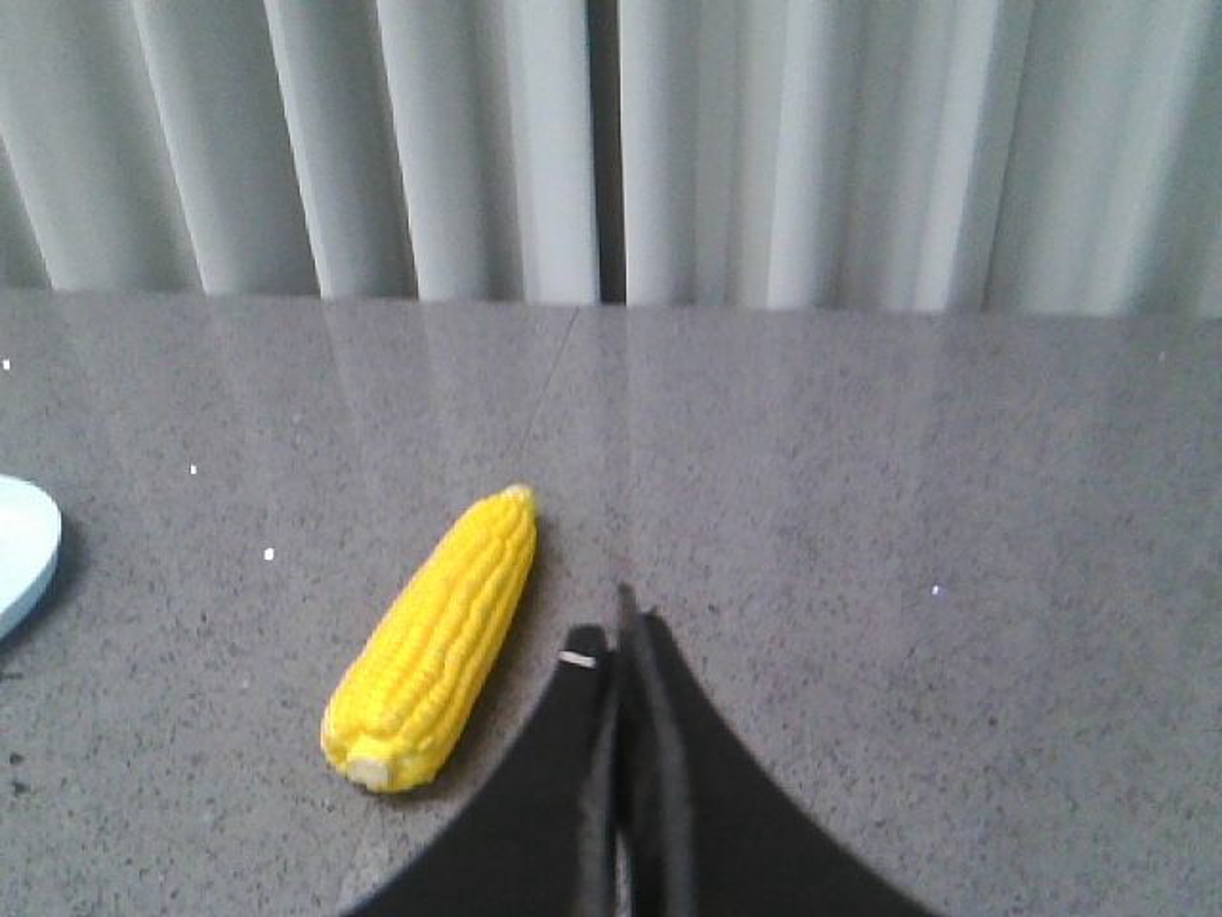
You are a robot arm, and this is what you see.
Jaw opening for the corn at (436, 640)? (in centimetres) From the image, the width of the corn at (436, 640) is estimated at 5.0 centimetres.
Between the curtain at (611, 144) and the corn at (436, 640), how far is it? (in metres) A string stretched from the corn at (436, 640) to the curtain at (611, 144) would measure 0.476 metres.
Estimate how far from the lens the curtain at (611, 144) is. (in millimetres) The curtain at (611, 144) has a depth from the camera of 727 millimetres.
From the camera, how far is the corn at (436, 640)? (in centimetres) Relative to the camera, the corn at (436, 640) sits at a depth of 36.9 centimetres.
